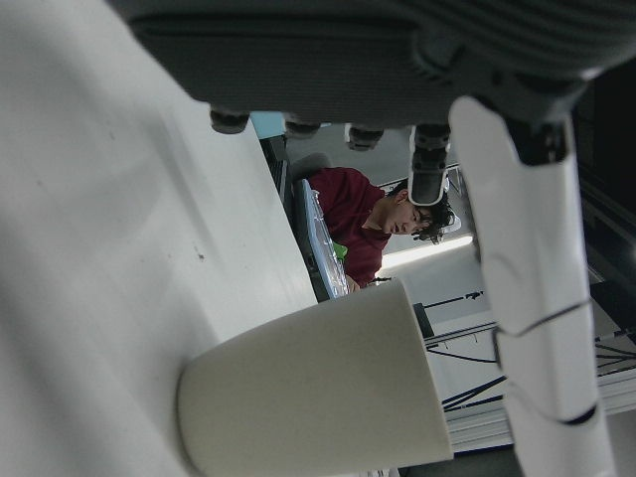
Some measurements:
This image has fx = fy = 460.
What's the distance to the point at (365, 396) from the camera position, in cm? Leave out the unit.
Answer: 16.7
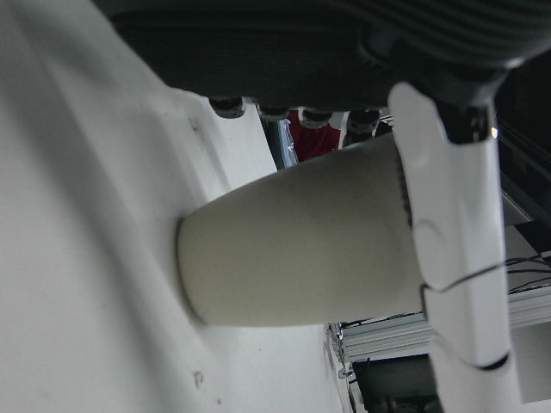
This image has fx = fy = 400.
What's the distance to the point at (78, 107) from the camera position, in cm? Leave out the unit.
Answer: 12.3
